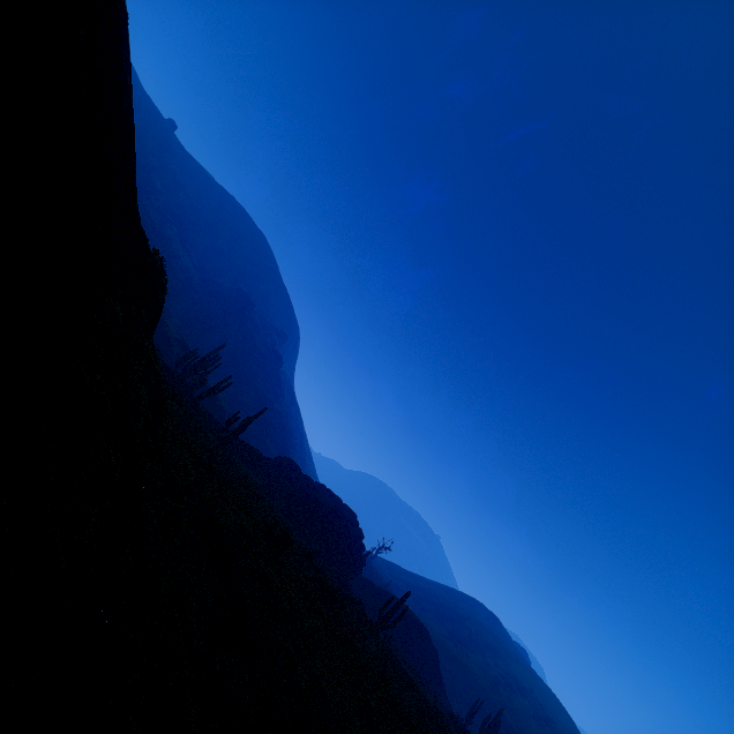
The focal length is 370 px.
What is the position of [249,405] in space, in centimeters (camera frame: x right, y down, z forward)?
(-2133, 706, 6704)

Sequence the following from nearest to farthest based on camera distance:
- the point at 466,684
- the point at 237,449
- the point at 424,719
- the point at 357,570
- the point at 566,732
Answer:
1. the point at 424,719
2. the point at 237,449
3. the point at 357,570
4. the point at 466,684
5. the point at 566,732

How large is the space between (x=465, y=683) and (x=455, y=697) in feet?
11.1

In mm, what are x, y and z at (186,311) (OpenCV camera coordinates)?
(-32810, -10121, 66882)

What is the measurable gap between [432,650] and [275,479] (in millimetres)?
25713

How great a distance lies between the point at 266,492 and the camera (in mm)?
28997

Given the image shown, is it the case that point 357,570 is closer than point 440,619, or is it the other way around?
point 357,570

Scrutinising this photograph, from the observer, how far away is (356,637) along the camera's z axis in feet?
41.2

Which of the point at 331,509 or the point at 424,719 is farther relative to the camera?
the point at 331,509

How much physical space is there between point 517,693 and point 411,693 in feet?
219

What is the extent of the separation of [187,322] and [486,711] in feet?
250

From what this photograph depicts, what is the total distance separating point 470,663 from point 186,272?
285 ft

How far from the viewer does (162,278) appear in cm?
987

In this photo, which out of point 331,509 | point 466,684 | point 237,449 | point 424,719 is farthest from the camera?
point 466,684

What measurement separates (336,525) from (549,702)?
6742 cm

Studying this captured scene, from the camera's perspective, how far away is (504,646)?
7414cm

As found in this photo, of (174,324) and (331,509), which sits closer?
(331,509)

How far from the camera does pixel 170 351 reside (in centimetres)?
4666

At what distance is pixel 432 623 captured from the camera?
66.4 meters

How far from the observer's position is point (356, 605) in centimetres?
2148

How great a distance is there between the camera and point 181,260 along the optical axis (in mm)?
74183

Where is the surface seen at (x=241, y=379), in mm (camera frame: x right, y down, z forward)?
(-23588, 2313, 69348)

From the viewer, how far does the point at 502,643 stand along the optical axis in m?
75.1
